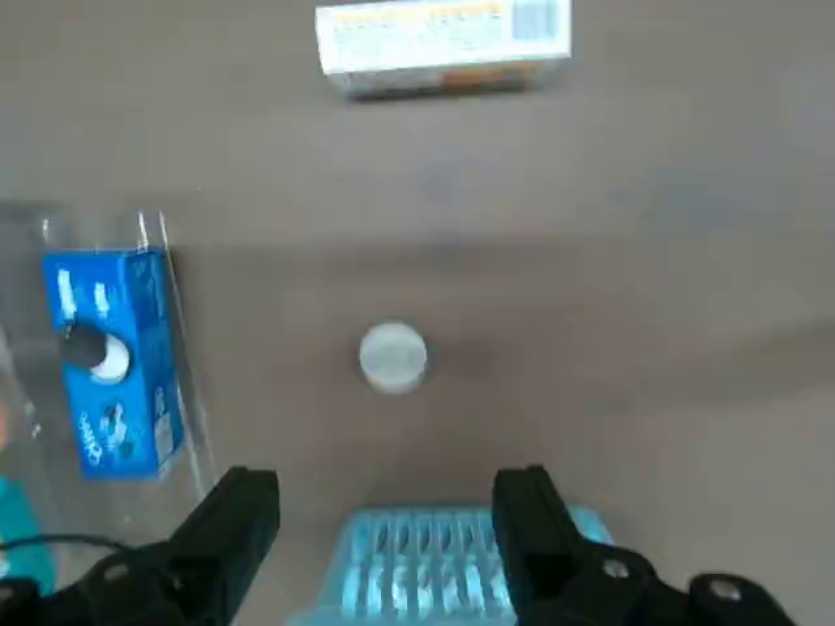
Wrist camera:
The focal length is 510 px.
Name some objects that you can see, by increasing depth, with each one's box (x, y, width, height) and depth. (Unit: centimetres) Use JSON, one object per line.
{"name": "white cardboard box", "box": [316, 0, 255, 97], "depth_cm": 31.3}
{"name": "blue box", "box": [42, 249, 141, 230], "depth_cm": 38.8}
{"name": "teal plastic object", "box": [290, 506, 322, 120], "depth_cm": 41.0}
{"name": "clear plastic container", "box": [0, 206, 217, 338], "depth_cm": 43.0}
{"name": "white round cap", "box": [359, 322, 69, 72], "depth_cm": 46.0}

